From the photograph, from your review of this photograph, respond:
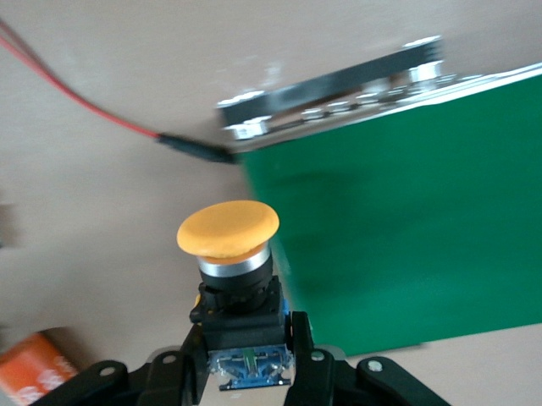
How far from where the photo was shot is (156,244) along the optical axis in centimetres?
27.6

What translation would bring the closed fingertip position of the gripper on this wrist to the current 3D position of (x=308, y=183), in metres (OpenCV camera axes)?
(0.029, -0.075, 0.012)

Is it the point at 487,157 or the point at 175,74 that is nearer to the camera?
the point at 487,157

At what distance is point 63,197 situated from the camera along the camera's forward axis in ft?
0.866

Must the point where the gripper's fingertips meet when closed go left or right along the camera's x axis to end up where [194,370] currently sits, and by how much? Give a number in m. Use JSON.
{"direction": "left", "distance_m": 0.019}

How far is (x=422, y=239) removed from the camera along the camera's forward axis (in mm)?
183

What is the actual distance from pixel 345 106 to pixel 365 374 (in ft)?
0.410

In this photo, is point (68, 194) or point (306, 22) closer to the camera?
point (306, 22)

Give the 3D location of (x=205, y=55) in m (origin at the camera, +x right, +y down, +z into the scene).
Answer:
(-0.046, -0.101, 0.219)

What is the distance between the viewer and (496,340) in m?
0.295

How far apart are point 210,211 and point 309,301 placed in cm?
10.5

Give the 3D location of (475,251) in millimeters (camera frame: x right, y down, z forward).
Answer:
(114, 25, 184)

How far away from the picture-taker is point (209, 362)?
0.136 meters

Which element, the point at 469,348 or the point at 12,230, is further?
the point at 469,348

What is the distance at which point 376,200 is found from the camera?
17.7 cm

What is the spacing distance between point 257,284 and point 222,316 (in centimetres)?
1.9

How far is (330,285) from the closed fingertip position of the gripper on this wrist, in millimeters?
59

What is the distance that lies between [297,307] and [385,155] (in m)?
0.107

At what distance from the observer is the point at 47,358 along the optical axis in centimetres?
30.6

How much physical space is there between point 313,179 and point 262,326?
0.268 feet

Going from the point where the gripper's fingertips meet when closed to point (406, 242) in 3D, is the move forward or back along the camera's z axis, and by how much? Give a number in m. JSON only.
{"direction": "forward", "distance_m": 0.021}

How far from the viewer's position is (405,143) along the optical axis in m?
0.165

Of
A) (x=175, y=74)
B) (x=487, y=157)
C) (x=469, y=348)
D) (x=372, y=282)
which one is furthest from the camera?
(x=469, y=348)

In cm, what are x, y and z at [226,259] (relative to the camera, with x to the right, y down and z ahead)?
(-1.7, 1.9, 11.6)

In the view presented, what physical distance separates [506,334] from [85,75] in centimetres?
40.3

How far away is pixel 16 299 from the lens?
1.010 ft

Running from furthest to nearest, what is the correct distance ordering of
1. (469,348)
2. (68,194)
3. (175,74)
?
(469,348) > (68,194) > (175,74)
